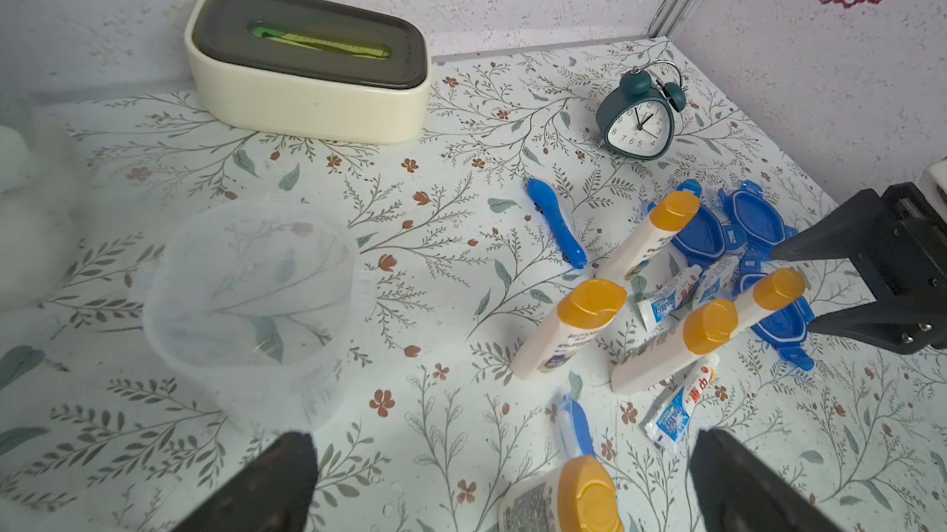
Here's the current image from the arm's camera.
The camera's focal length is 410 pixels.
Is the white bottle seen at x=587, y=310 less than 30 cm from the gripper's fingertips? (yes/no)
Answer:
Yes.
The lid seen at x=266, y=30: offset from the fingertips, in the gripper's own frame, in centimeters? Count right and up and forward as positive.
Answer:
(-20.9, 6.7, 31.3)
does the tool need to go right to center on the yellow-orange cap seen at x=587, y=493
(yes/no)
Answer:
Yes.
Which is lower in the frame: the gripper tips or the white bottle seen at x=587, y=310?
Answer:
The gripper tips.
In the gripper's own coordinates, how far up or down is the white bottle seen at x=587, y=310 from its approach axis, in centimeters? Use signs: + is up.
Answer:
-6.5
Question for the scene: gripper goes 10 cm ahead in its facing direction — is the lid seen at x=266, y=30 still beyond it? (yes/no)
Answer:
Yes.
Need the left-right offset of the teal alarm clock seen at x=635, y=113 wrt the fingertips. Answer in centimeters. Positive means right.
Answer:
14.1
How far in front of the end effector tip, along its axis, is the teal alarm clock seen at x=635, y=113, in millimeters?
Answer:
420
